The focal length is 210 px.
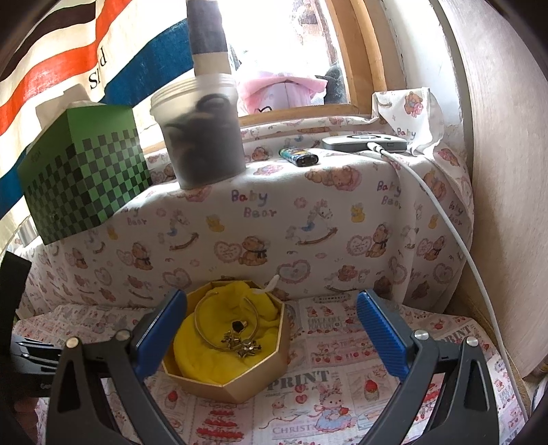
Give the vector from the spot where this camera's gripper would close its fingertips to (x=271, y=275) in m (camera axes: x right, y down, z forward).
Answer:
(-0.002, 0.011, 0.090)

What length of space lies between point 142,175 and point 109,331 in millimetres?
229

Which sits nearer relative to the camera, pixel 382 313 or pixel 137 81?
pixel 382 313

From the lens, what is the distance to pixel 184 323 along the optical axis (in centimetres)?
18.3

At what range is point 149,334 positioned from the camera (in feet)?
0.21

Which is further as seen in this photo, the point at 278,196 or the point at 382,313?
the point at 278,196

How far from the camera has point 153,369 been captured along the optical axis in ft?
0.20

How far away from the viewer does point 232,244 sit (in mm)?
199

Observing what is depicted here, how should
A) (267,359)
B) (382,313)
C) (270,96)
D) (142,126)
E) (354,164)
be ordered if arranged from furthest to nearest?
1. (270,96)
2. (142,126)
3. (354,164)
4. (267,359)
5. (382,313)

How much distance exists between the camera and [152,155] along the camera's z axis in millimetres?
259

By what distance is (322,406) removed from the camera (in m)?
0.11

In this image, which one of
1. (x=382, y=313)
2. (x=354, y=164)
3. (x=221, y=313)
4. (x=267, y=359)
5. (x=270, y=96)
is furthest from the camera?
(x=270, y=96)

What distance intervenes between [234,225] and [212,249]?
37 mm

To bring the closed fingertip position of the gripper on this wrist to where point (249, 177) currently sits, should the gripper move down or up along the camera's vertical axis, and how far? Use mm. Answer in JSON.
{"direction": "up", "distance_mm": 83}

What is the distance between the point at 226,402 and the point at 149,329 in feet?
0.39

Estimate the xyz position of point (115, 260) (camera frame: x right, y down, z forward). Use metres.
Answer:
(-0.197, 0.038, 0.207)

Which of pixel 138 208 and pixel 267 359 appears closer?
pixel 267 359

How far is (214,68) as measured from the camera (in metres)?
0.15

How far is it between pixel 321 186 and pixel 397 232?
0.315ft

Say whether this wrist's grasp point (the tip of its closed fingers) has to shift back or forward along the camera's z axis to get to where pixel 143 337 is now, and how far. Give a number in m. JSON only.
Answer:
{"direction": "back", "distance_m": 0.067}

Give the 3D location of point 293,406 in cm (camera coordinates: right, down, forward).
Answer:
(1.6, 13.4, 11.7)

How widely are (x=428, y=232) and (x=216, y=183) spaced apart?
23.6cm

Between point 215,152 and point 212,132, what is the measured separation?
20 mm

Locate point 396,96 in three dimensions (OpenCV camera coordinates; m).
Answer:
(0.158, -0.172, 0.194)

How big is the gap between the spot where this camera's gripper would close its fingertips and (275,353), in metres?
0.05

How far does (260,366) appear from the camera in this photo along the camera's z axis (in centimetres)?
12.6

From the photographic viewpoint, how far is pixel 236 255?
0.676ft
